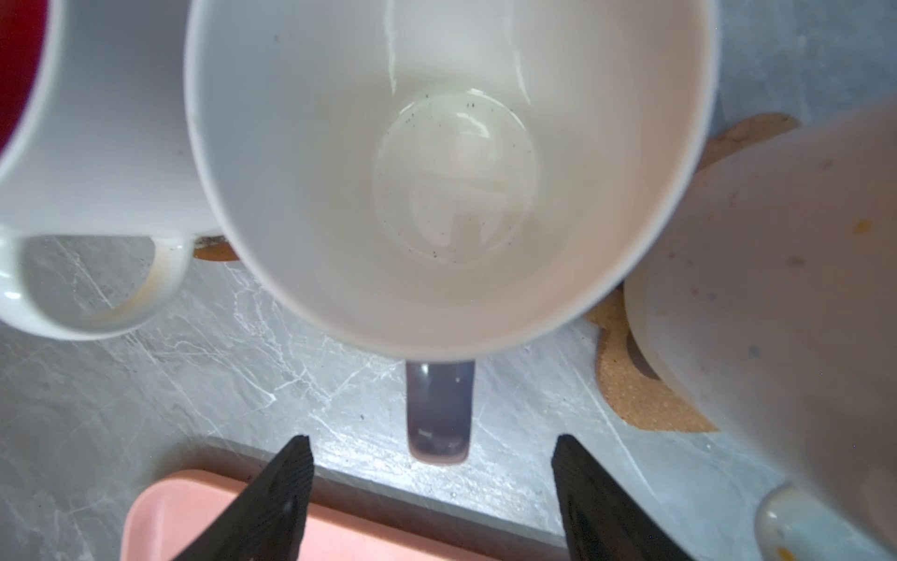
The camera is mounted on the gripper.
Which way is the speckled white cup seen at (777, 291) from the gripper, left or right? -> right
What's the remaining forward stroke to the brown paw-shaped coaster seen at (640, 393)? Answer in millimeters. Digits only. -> 34
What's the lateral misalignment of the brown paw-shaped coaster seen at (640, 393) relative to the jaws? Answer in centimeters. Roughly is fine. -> right 9
